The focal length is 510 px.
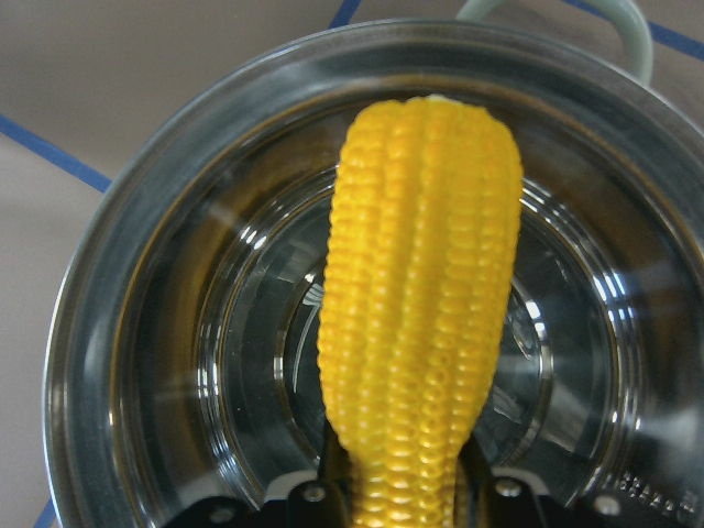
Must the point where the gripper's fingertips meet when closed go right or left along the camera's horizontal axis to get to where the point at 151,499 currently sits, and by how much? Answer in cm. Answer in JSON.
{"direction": "left", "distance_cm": 8.5}

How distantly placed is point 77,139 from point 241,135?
0.199 m

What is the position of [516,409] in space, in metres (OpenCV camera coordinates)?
(0.081, 0.074, 0.258)

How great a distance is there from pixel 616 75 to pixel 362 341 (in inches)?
4.50

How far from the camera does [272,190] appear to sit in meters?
0.231

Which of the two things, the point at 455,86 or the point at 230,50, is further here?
the point at 230,50

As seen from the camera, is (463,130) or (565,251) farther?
(565,251)

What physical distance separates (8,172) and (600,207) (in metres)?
0.348

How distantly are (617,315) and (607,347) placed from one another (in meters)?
0.017

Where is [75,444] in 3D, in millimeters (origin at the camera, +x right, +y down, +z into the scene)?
(-94, 61, 169)

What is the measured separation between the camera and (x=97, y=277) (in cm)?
17.5

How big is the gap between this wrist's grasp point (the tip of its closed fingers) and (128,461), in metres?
0.096

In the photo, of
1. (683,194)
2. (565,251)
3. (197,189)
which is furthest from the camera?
(565,251)

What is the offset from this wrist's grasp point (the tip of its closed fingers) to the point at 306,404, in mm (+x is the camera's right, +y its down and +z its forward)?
(-38, 15, 105)

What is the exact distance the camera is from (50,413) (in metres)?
0.168

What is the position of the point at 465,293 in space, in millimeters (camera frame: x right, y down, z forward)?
(29, 8, 134)

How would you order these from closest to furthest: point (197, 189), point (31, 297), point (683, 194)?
point (683, 194)
point (197, 189)
point (31, 297)

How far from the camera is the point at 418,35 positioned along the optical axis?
0.553 ft

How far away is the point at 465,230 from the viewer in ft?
0.438

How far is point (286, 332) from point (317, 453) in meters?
0.064

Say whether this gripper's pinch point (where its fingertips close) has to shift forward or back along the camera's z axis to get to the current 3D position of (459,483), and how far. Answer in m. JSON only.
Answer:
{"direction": "back", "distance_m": 0.024}

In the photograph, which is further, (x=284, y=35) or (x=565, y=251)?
(x=284, y=35)

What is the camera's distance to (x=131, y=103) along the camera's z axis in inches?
12.75

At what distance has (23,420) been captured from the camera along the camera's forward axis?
30.8cm

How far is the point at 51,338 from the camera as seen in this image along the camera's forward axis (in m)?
0.170

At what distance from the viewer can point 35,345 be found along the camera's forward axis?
312 millimetres

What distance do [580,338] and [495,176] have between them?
13.7cm
